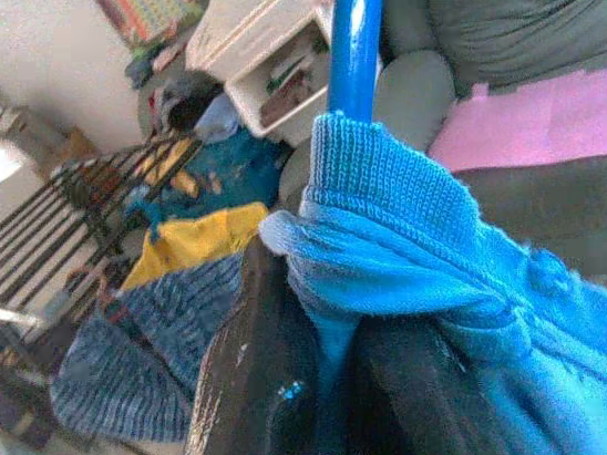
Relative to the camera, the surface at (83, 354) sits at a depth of seventy-two centimetres.
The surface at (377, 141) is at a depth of seven centimetres.
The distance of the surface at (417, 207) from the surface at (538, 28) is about one hundred twenty-four centimetres.
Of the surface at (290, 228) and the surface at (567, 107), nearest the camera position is the surface at (290, 228).
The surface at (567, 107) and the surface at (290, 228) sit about one hundred five centimetres from each other.
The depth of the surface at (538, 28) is one hundred eight centimetres.
